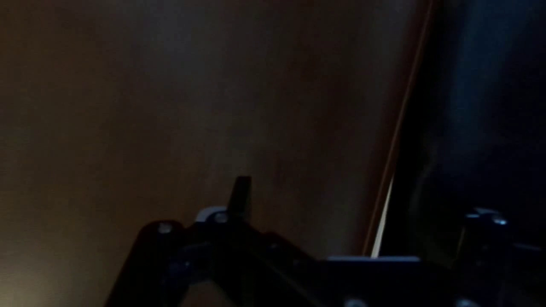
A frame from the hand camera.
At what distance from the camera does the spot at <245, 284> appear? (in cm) 9.8 cm
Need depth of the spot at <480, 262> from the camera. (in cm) 8.6 cm
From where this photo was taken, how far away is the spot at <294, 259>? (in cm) 8.6 cm
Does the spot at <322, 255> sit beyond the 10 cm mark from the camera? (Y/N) Y
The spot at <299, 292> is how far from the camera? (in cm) 7.5 cm
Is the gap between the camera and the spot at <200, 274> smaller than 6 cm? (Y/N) N
